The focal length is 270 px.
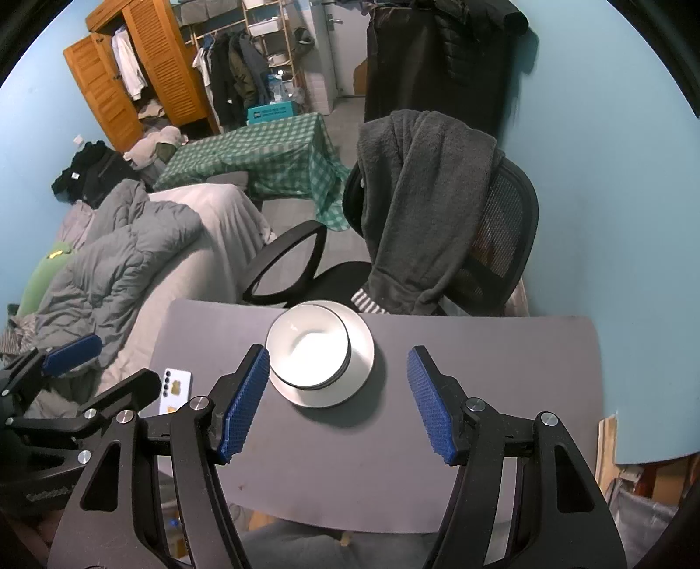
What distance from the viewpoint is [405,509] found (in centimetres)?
29.0

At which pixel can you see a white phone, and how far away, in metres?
(175, 390), 0.415 metres

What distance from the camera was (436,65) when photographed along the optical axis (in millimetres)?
585

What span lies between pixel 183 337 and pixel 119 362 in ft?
1.862

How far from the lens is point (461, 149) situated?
379 mm

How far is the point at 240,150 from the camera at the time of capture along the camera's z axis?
1334 mm

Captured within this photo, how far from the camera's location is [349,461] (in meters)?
0.343

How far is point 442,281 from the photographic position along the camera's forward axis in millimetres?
560

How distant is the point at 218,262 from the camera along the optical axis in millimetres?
1009

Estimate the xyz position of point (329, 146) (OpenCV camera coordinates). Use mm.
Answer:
(-60, -856, 1524)

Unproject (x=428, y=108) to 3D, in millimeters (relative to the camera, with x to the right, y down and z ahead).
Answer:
(302, -596, 738)

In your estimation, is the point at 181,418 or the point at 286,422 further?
the point at 286,422

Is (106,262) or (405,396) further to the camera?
(106,262)

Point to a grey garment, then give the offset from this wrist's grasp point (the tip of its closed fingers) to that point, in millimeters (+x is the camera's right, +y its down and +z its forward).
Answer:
[429,197], offset (168, -201, 344)

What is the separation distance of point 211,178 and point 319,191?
64.7 cm

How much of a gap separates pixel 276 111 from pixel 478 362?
6.085ft

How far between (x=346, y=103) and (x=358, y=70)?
0.370 metres

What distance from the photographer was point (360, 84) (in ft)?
6.907

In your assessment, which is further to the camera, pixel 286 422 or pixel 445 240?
pixel 445 240

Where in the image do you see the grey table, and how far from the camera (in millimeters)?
(481, 350), 395 millimeters

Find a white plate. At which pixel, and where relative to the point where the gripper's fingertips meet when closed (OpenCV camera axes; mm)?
(363,368), offset (33, 80, 237)
